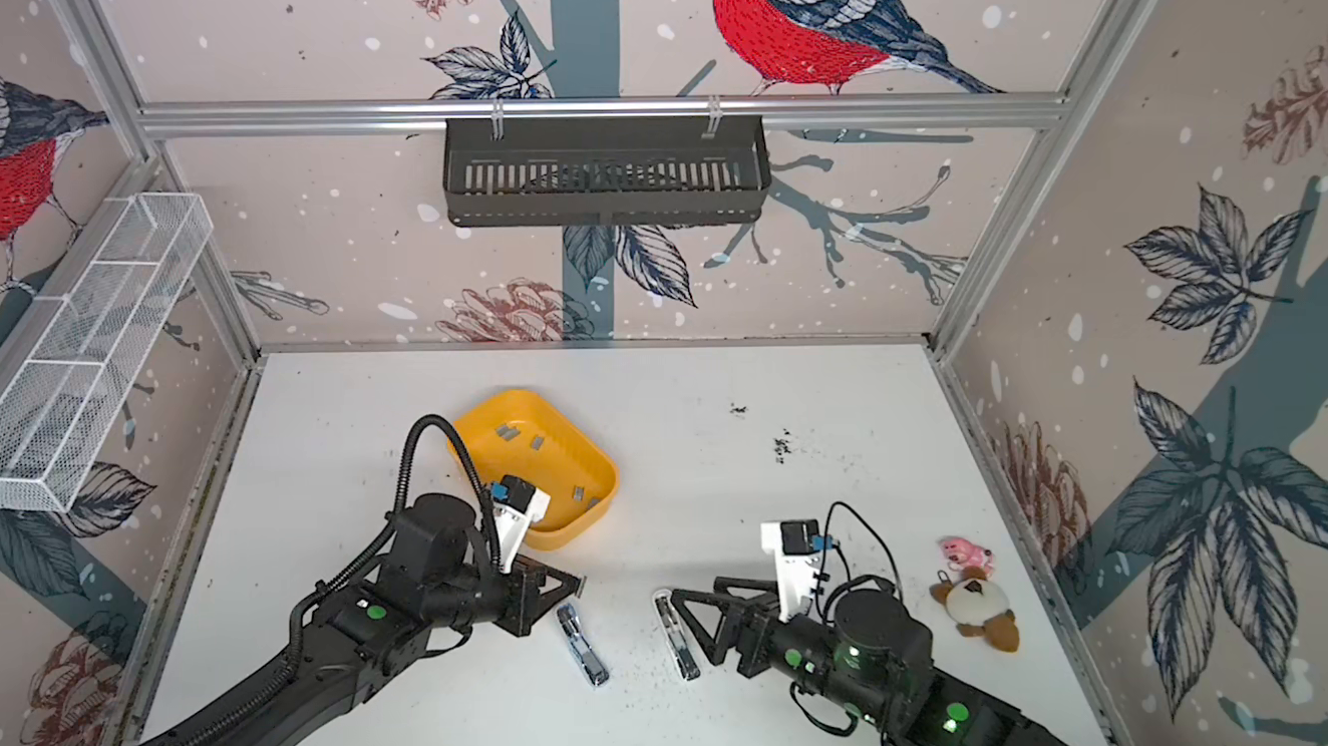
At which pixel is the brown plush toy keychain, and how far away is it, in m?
(964, 591), 0.916 m
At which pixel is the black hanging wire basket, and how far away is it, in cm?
(560, 173), 107.4 cm
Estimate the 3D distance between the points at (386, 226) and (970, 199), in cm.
86.6
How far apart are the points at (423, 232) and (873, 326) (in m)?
0.773
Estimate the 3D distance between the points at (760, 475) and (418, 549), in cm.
61.1
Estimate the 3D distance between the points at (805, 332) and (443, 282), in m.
0.626
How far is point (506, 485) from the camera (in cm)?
72.9
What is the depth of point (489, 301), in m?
1.219
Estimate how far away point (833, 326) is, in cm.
125.5
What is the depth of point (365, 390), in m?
1.189
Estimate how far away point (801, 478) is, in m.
1.064
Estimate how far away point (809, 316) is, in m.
1.230
